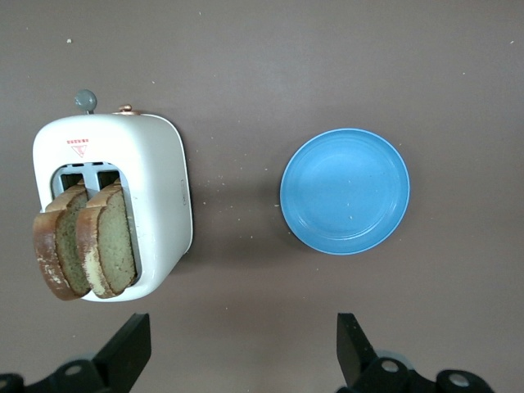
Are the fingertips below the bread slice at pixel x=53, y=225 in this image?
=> yes
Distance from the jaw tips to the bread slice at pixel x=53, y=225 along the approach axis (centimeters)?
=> roughly 13.0 centimeters
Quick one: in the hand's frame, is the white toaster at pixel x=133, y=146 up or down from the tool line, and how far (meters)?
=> up 0.103 meters
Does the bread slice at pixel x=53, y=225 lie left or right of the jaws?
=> left
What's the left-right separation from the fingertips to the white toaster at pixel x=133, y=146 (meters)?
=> left 0.130 meters
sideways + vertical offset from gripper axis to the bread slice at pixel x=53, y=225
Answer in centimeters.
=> left 18.5 centimeters, then up 2.7 centimeters
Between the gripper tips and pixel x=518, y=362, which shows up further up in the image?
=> the gripper tips
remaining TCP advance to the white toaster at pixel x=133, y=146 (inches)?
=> roughly 7.2 inches
